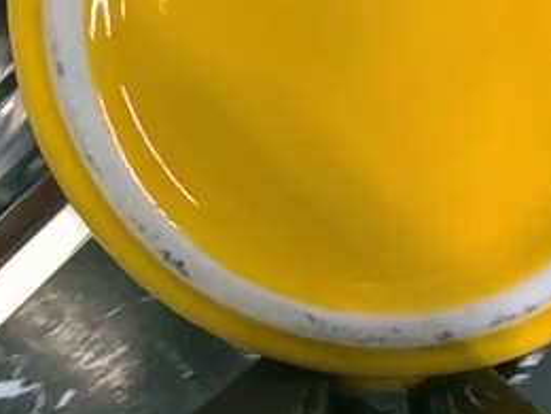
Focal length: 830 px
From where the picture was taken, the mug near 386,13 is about 3.5 inches away.
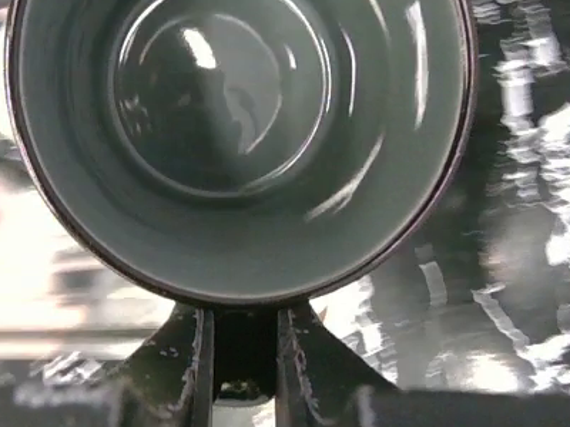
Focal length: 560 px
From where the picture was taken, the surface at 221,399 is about 4.6 inches away.
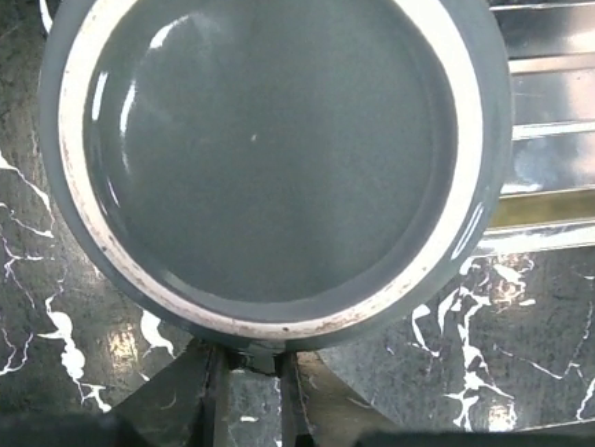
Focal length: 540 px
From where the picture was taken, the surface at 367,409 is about 3.3 inches away.
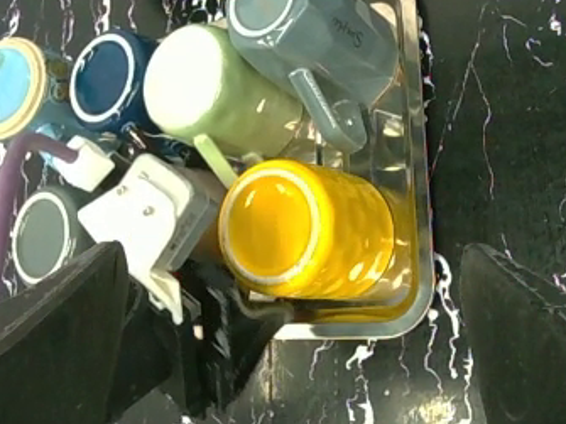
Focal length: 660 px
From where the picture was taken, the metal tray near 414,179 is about 17.1 inches away.
